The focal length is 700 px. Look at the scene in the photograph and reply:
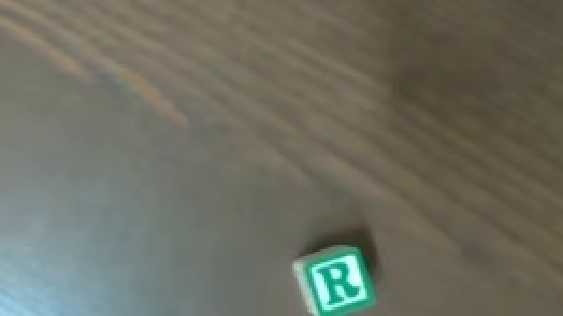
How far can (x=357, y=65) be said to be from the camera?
15.64 inches

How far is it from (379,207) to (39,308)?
19.2 cm

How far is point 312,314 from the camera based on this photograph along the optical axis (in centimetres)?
38.1

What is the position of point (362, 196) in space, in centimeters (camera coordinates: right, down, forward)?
(4.2, 2.1, 39.0)

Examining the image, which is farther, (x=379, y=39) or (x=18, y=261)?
(x=379, y=39)

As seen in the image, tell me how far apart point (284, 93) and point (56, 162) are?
5.15 inches

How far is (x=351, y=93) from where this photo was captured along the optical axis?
1.297 feet

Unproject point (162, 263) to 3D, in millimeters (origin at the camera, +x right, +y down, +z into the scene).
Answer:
(-65, 57, 373)

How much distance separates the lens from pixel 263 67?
1.280 feet

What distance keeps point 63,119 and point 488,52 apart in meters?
0.240

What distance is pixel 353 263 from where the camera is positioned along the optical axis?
355 mm

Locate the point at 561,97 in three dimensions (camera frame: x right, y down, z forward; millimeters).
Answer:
(154, -34, 411)

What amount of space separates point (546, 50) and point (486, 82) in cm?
4.0

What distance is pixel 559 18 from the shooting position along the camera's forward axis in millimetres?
415

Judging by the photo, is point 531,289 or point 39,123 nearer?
point 39,123

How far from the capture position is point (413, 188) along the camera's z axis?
1.295 ft

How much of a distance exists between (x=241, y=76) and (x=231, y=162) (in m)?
0.048

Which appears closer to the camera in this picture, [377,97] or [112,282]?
[112,282]

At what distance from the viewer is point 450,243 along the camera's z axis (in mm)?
394

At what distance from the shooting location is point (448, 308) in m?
0.391

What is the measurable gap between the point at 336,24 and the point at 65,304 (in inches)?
8.43
